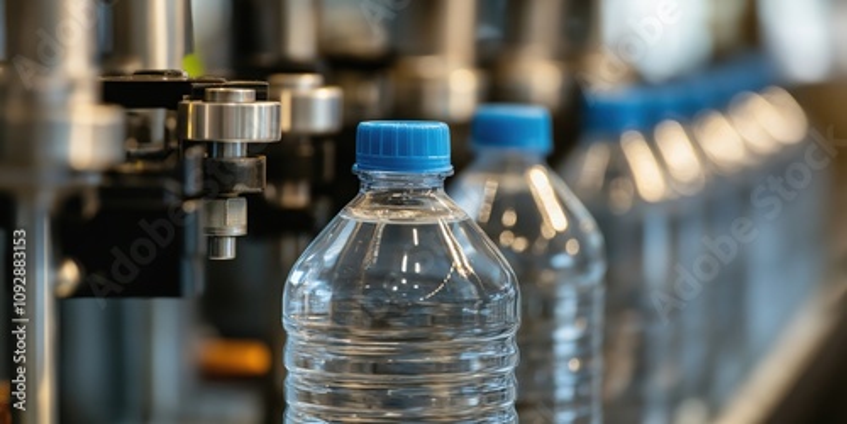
[request] how long is the bottle shoulder located at (402, 260) actually, not in the image
[reply] 7.3 centimeters
[request] What is the longest dimension of the blue bottle cap located at (404, 146)?
[reply] 2.9 centimeters
[request] Looking at this picture, how long is the silver metal fitting located at (222, 150)?
[reply] 5.2 centimeters
[request] What would a ruler say the shiny metal cylinder located at (229, 117) is, lengthwise?
[reply] 3.0 centimeters
[request] Taking depth into account, what's the distance between the silver metal fitting located at (222, 150) and the blue bottle cap located at (404, 146)?
[reply] 6.0 centimeters
[request] How far into the scene is the silver metal fitting located at (222, 150), counting from the camera?
[reply] 71.8 centimeters
